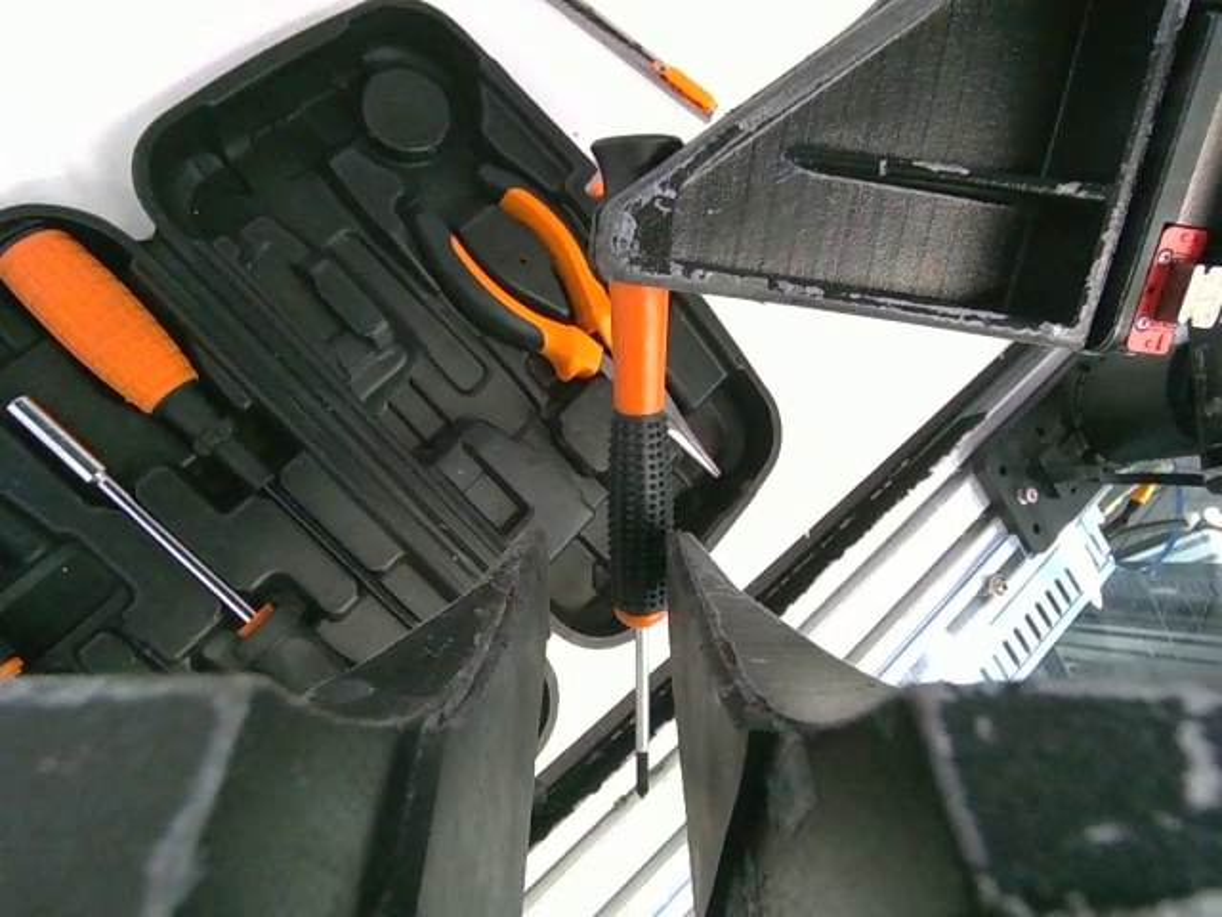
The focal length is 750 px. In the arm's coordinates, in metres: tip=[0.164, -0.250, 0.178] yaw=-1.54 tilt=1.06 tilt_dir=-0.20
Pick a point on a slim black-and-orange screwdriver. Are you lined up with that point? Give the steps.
Slim black-and-orange screwdriver: pixel (642, 488)
Going straight down, the gripper lands at: (605, 552)
Error right in the picture ≈ 0.002 m
Error up in the picture ≈ 0.012 m
Picture right, in the arm's axes = (cos(yaw), sin(yaw)) = (cos(-1.54), sin(-1.54)) = (0.031, -1.000)
Picture up, in the arm's axes = (-sin(yaw), cos(yaw)) = (1.000, 0.031)
Move = error right × picture right + error up × picture up = 0.002 × (0.031, -1.000) + 0.012 × (1.000, 0.031) = (0.012, -0.002) m
Goal = tip + move = (0.164, -0.250) + (0.012, -0.002) = (0.176, -0.252) m
Distance to move = √(0.012² + (-0.002)²) = 0.012 m
Lined up (within 0.02 m)? 0.012 < 0.02, so yes
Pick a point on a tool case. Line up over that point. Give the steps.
Tool case: pixel (426, 440)
Going straight down, the gripper lands at: (605, 552)
Error right in the picture ≈ -0.014 m
Error up in the picture ≈ 0.047 m
Picture right, in the arm's axes = (cos(yaw), sin(yaw)) = (cos(-1.54), sin(-1.54)) = (0.031, -1.000)
Picture up, in the arm's axes = (-sin(yaw), cos(yaw)) = (1.000, 0.031)
Move = error right × picture right + error up × picture up = -0.014 × (0.031, -1.000) + 0.047 × (1.000, 0.031) = (0.047, 0.015) m
Goal = tip + move = (0.164, -0.250) + (0.047, 0.015) = (0.211, -0.235) m
Distance to move = √(0.047² + 0.015²) = 0.049 m
Lined up to begin with (within 0.02 m)? 0.049 ≥ 0.02, so no
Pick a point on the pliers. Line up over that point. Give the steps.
Pliers: pixel (575, 352)
Going straight down, the gripper lands at: (605, 552)
Error right in the picture ≈ 0.043 m (as if seen from straight overhead; perspective puts the point's pixel left of the landing spot)
Error up in the picture ≈ 0.084 m
Picture right, in the arm's axes = (cos(yaw), sin(yaw)) = (cos(-1.54), sin(-1.54)) = (0.031, -1.000)
Picture up, in the arm's axes = (-sin(yaw), cos(yaw)) = (1.000, 0.031)
Move = error right × picture right + error up × picture up = 0.043 × (0.031, -1.000) + 0.084 × (1.000, 0.031) = (0.085, -0.040) m
Goal = tip + move = (0.164, -0.250) + (0.085, -0.040) = (0.249, -0.290) m
Distance to move = √(0.085² + (-0.040)²) = 0.094 m
Lined up to begin with (within 0.02 m)? 0.094 ≥ 0.02, so no
